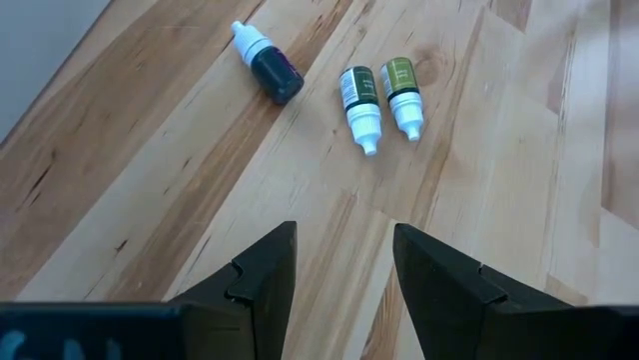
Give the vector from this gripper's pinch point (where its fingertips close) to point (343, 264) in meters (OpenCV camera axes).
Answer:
(0.001, 0.021, 0.049)

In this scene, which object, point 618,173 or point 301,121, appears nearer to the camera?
point 301,121

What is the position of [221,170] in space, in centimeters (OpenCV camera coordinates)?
(-4.9, -0.6, 15.6)

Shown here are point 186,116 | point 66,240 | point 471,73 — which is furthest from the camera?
point 471,73

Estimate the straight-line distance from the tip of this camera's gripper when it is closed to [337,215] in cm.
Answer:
5.7

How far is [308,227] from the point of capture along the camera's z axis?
16.0 cm

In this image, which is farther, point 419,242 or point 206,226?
point 206,226

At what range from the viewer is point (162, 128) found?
15.4cm

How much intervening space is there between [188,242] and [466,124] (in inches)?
7.28

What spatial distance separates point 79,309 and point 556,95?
0.322 metres

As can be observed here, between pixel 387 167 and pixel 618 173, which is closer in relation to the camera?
pixel 387 167

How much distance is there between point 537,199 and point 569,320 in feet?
0.667

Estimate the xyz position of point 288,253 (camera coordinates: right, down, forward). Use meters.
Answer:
(-0.009, 0.018, 0.084)

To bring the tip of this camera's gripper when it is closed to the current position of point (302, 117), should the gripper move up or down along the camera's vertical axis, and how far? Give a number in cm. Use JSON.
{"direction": "up", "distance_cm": 5.5}

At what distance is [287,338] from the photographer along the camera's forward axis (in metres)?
0.140

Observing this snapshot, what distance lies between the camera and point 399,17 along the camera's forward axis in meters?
0.231

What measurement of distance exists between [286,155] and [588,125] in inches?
9.94

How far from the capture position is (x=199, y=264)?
0.139m

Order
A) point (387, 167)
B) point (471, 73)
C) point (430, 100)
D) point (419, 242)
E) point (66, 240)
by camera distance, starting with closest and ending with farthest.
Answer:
point (419, 242), point (66, 240), point (387, 167), point (430, 100), point (471, 73)

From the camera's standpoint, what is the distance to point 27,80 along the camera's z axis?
5.43 inches

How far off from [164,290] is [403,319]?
111 mm

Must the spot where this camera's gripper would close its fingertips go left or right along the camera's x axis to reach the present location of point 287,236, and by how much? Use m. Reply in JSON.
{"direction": "left", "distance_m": 0.020}

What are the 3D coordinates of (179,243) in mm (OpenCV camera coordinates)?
(-62, 26, 140)

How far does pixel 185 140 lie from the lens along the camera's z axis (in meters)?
0.155

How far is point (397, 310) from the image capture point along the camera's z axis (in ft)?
0.523

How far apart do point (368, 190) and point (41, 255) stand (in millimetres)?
146

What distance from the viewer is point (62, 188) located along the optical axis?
0.133 metres
